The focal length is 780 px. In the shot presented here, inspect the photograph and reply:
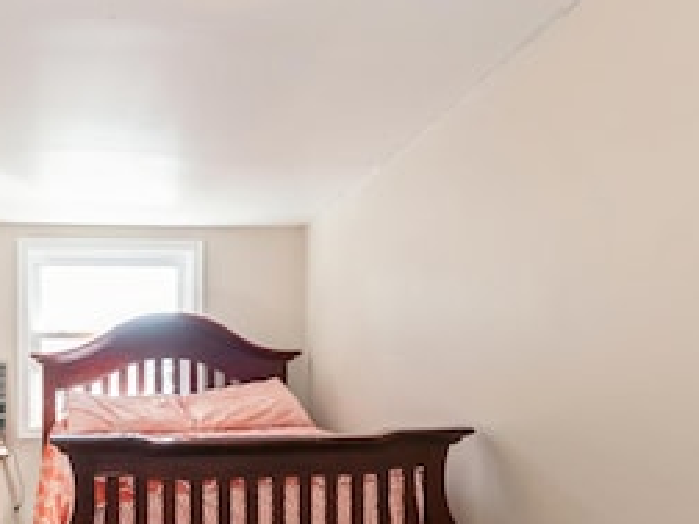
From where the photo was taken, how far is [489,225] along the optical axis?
10.1 ft

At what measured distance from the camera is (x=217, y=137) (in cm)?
340

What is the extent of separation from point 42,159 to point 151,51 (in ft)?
3.43

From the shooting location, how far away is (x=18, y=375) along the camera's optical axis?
14.0 feet

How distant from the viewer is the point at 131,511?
105 inches

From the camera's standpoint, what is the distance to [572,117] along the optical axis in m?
2.70

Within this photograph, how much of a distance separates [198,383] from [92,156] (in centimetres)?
164

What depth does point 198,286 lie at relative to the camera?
4.75 m

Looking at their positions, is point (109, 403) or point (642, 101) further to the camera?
point (109, 403)

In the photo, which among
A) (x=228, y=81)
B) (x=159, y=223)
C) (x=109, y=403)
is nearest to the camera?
(x=228, y=81)

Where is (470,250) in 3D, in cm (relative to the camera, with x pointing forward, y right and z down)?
(319, 41, -3)

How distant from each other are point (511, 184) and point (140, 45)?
4.49ft

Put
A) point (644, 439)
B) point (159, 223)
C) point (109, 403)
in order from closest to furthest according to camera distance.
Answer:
1. point (644, 439)
2. point (109, 403)
3. point (159, 223)

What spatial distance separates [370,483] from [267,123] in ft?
5.00

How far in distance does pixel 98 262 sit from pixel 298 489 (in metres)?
2.32

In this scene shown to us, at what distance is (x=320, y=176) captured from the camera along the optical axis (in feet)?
13.3

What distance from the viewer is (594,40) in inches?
103

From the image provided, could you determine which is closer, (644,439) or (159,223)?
(644,439)

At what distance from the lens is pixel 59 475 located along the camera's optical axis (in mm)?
3104

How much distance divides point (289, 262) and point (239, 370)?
0.81 metres

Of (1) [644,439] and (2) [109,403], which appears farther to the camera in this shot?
(2) [109,403]

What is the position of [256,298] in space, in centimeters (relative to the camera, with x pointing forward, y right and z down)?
(493, -61, 23)

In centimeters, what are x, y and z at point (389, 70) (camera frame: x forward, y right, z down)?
(304, 11, -69)
